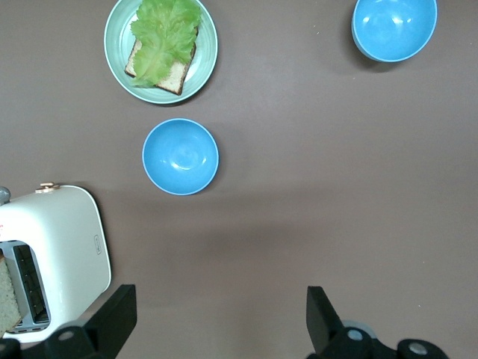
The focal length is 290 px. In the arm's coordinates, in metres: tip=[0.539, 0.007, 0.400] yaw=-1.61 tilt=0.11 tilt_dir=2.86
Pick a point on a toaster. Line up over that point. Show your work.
Toaster: pixel (54, 248)
Going straight down, the gripper lands at: (241, 173)
Gap right in the image ≈ -0.281 m
Gap up in the image ≈ -0.085 m
Image right, in the arm's axes = (cos(yaw), sin(yaw)) = (cos(-1.61), sin(-1.61)) = (-0.039, -0.999)
Image up, in the arm's axes = (-sin(yaw), cos(yaw)) = (0.999, -0.039)
Move = gap right · image right + gap up · image up = -0.281 · (-0.039, -0.999) + (-0.085) · (0.999, -0.039) = (-0.074, 0.284) m
New position = tip + move = (0.539, 0.007) + (-0.074, 0.284) = (0.465, 0.291) m
Length of the move = √((-0.074)² + 0.284²) = 0.293 m
Lined up already (within 0.02 m)? 0.293 ≥ 0.02, so no
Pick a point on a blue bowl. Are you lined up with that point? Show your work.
Blue bowl: pixel (180, 149)
Going straight down, the gripper lands at: (241, 173)
Gap right in the image ≈ -0.115 m
Gap up in the image ≈ 0.049 m
Image right, in the arm's axes = (cos(yaw), sin(yaw)) = (cos(-1.61), sin(-1.61)) = (-0.039, -0.999)
Image up, in the arm's axes = (-sin(yaw), cos(yaw)) = (0.999, -0.039)
Move = gap right · image right + gap up · image up = -0.115 · (-0.039, -0.999) + 0.049 · (0.999, -0.039) = (0.053, 0.113) m
New position = tip + move = (0.539, 0.007) + (0.053, 0.113) = (0.592, 0.120) m
Length of the move = √(0.053² + 0.113²) = 0.125 m
Lined up (within 0.02 m)? 0.125 ≥ 0.02, so no
